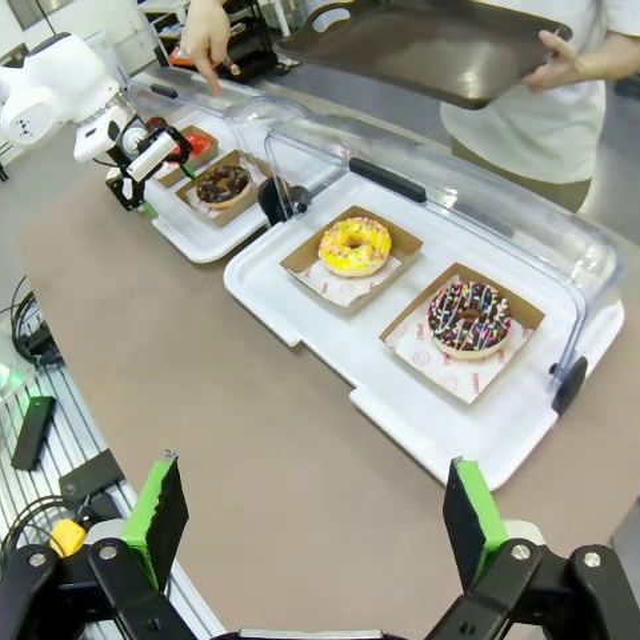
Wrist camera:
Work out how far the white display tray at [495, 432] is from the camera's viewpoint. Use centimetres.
44.7 centimetres or so.
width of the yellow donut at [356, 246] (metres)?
Looks like 0.090 metres.
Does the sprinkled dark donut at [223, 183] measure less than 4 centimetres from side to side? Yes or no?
no
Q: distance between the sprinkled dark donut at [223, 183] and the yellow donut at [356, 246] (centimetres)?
Straight line: 29.2 centimetres.
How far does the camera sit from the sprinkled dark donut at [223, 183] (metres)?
Around 0.788 metres.
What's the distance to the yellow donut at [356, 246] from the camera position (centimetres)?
The camera is 62.5 centimetres from the yellow donut at [356, 246].
